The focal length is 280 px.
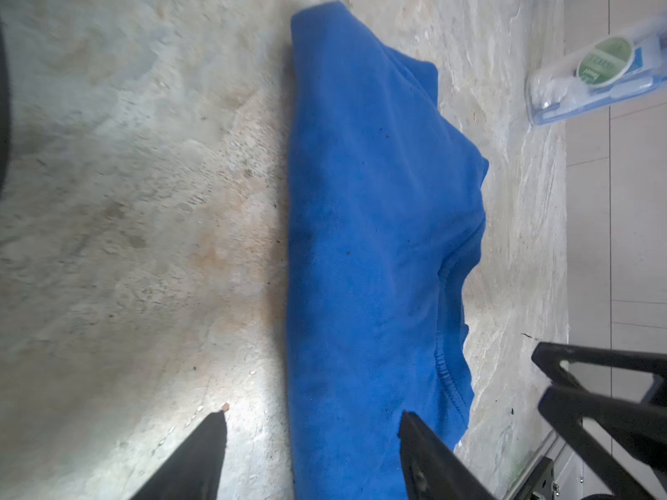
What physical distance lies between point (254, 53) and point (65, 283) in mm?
128

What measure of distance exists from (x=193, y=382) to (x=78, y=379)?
0.133 ft

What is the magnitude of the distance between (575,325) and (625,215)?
0.21 meters

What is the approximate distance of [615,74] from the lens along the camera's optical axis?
339mm

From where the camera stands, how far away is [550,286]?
461 mm

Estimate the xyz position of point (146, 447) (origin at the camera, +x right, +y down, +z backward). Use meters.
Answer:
(-0.076, 0.075, -0.105)

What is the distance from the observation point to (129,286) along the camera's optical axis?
105 mm

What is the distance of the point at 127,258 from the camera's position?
10.5 centimetres

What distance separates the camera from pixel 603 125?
56.9 centimetres

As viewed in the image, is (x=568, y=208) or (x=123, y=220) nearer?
(x=123, y=220)

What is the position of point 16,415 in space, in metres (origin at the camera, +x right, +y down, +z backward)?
(-0.105, 0.051, -0.083)

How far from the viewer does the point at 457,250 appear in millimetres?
245

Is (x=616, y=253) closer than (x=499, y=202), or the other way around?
(x=499, y=202)

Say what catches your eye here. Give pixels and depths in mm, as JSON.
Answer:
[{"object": "floor", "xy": [170, 403], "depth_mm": 112}]

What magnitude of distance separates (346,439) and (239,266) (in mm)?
107

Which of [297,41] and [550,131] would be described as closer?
[297,41]

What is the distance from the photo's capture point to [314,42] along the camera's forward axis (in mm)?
147

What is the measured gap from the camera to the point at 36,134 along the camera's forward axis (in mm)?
90
